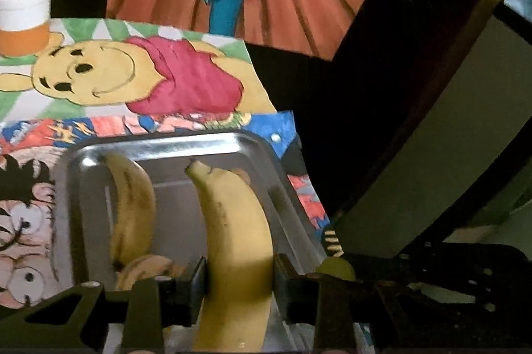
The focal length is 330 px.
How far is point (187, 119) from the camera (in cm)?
32.6
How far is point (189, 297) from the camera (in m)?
0.107
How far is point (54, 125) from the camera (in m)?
0.279
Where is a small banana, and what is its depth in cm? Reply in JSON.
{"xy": [132, 233], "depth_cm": 21.5}
